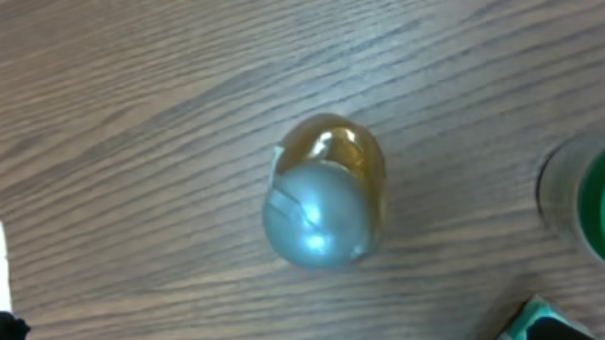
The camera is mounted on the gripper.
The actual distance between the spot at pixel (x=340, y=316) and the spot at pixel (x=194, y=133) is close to 14.6 cm.
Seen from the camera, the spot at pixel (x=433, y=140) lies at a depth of 29.6 cm.
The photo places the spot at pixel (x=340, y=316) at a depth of 31.0 cm.
